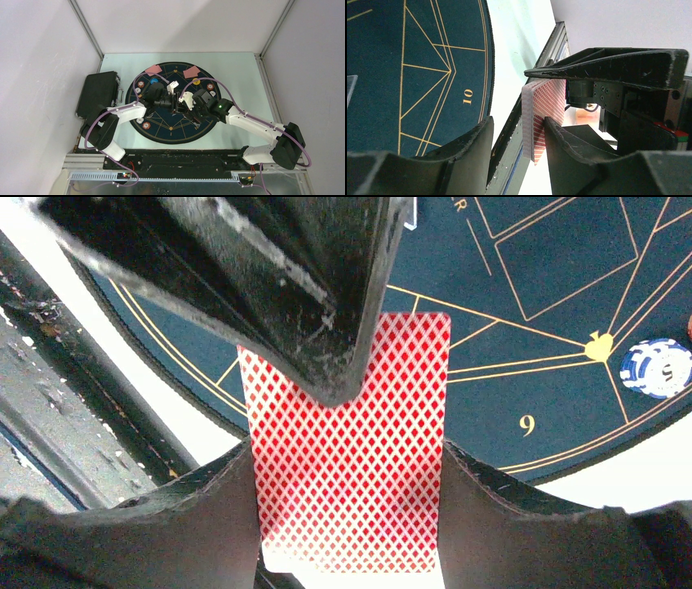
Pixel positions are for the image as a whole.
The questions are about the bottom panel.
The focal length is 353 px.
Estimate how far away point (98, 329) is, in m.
0.241
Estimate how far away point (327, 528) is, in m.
0.085
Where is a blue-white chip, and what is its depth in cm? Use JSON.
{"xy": [657, 367], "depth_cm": 25.4}
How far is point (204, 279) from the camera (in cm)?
7.2
